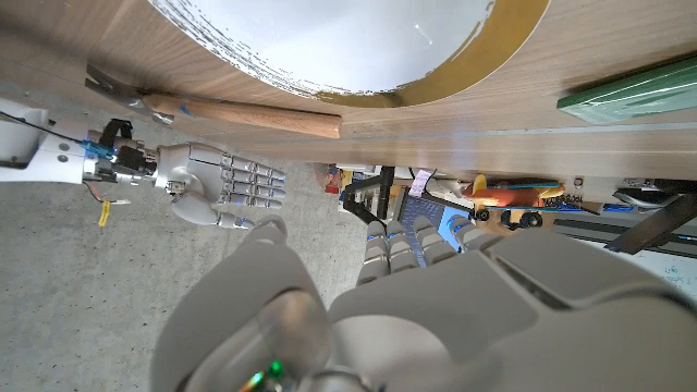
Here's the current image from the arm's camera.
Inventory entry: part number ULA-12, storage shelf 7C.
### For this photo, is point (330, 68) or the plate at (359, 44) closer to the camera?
The plate at (359, 44).

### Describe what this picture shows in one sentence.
A robot's grey hand reaches beside a wooden table holding a hammer, a round white plate with a gold rim and a green object, with a second robotic hand and assorted clutter in view.

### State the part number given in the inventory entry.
The part number is ULA-12.

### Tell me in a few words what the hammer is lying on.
a wooden tabletop

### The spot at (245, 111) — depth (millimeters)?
395 millimeters.

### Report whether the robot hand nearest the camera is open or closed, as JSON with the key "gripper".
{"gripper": "open"}

